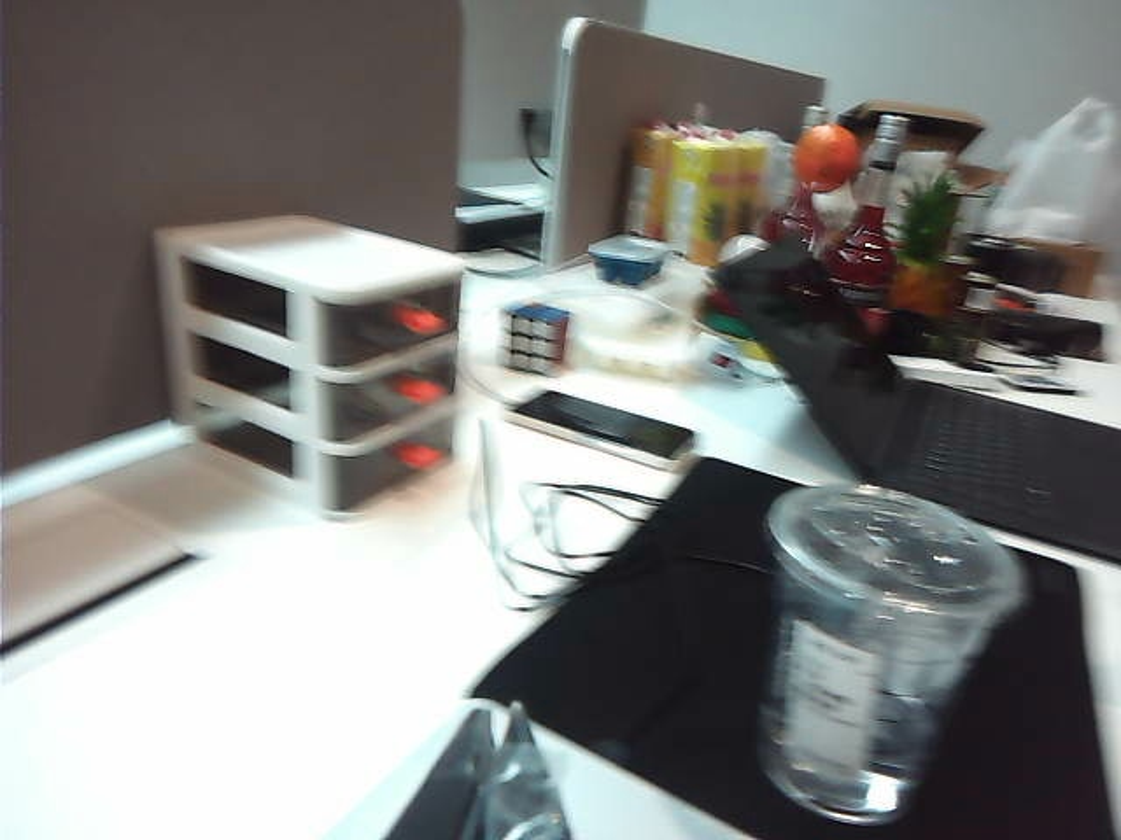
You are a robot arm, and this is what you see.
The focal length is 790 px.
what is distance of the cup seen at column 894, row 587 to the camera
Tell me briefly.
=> 291 mm, roughly.
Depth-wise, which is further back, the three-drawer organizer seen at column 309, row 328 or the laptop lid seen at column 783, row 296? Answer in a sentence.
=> The laptop lid is the more distant one.
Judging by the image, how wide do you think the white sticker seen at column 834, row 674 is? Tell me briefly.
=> Somewhere near 38 mm.
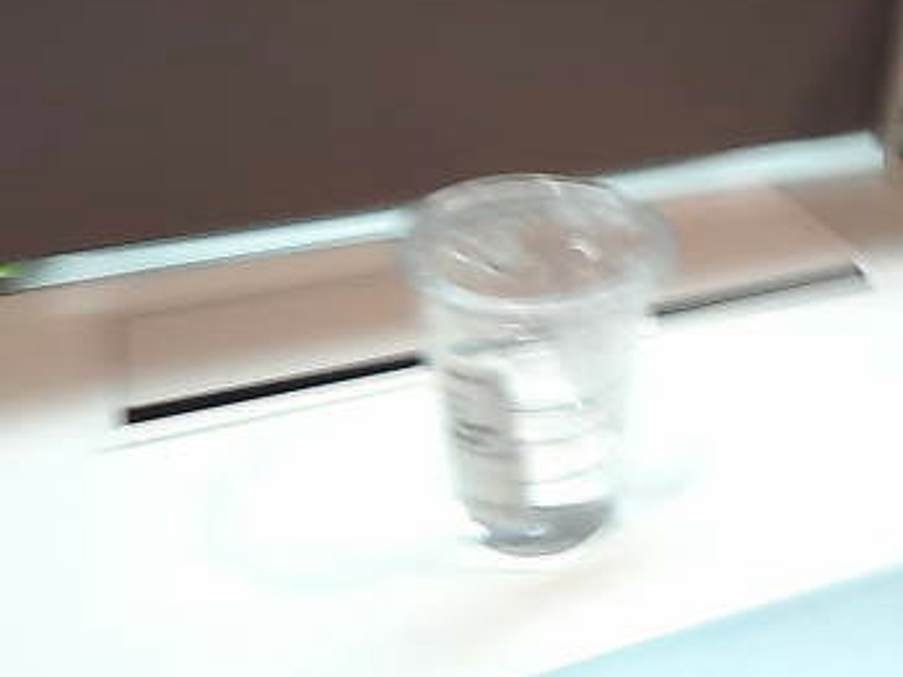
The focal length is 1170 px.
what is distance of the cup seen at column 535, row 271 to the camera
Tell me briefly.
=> 376 mm, roughly.
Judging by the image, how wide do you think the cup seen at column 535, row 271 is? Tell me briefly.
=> Somewhere near 71 mm.
